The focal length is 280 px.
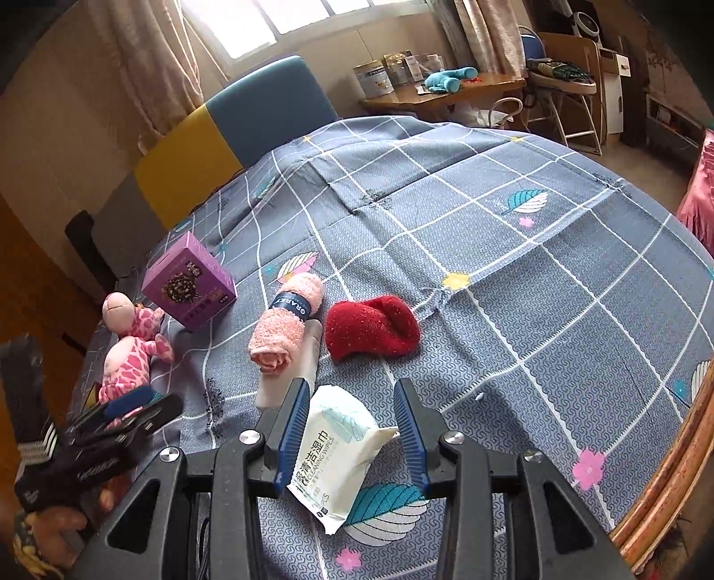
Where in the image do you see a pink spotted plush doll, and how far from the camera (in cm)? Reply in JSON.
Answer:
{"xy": [130, 348], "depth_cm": 34.0}

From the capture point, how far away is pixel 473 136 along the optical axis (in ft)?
1.341

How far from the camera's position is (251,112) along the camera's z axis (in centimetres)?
69.3

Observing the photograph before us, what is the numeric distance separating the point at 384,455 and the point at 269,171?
624 mm

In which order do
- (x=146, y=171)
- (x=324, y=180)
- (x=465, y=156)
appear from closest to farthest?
(x=465, y=156), (x=324, y=180), (x=146, y=171)

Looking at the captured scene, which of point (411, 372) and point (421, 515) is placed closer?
point (421, 515)

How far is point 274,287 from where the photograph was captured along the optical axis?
370mm

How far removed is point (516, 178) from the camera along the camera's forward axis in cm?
30.6

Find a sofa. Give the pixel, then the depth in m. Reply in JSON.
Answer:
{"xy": [214, 147], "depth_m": 0.727}

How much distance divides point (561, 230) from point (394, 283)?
0.205 meters

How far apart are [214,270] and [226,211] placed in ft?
1.179

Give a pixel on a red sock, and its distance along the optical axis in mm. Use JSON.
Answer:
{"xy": [370, 328], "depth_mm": 235}

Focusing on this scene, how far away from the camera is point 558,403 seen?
0.489 ft

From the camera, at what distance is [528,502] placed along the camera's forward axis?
46 millimetres

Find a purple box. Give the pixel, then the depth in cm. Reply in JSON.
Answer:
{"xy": [190, 280], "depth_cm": 33.6}

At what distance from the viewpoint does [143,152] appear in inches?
29.74

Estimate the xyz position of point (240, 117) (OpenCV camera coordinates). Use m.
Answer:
(-0.369, -0.652, 0.692)

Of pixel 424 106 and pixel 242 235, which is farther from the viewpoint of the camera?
pixel 424 106

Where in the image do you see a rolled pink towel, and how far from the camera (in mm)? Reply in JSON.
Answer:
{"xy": [285, 323], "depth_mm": 242}

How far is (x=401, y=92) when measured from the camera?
2.627 feet

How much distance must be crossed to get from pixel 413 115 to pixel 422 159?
42.8 cm

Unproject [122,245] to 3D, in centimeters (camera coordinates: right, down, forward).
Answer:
(-93.5, -27.2, 81.0)

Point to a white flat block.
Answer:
[292, 374]
